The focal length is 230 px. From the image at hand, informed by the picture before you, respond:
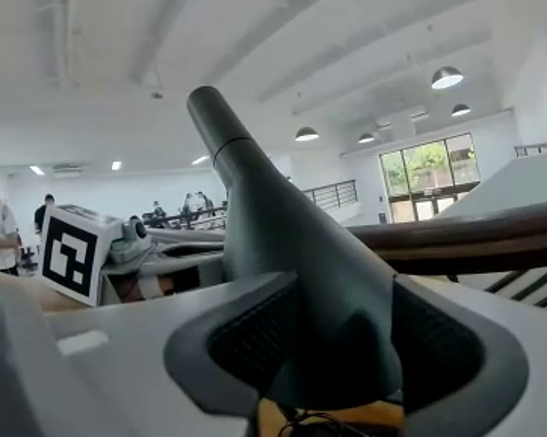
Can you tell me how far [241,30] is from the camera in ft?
9.95

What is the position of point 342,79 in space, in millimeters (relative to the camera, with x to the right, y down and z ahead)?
(1484, -3237, 4511)

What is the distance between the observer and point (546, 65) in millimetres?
1034

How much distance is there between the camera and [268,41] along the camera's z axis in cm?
331.9

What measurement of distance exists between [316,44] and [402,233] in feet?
14.82

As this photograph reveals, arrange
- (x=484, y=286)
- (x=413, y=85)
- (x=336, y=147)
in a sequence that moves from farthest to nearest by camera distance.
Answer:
(x=336, y=147)
(x=413, y=85)
(x=484, y=286)

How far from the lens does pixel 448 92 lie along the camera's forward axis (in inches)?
183.50

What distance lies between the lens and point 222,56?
3.71 m

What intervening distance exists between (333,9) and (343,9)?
0.576 ft

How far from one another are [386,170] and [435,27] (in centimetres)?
472.9

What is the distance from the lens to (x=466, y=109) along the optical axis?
3910mm

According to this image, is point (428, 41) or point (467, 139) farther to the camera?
point (467, 139)

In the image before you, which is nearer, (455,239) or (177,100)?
(455,239)

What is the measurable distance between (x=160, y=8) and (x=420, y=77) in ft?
18.76

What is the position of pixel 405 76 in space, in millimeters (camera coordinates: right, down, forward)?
(3065, -3380, 4131)

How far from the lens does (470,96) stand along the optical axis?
4.22 metres

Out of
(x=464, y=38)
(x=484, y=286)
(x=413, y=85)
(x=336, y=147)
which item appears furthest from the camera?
(x=336, y=147)

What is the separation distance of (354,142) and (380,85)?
236.9cm

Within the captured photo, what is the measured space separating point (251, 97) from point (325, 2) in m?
3.36

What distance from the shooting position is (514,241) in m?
0.18

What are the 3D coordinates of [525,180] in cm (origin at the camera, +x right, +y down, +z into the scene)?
(166.3, -15.5, 93.8)

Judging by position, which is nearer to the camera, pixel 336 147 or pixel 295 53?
pixel 295 53

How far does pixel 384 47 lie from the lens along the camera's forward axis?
3.24 m
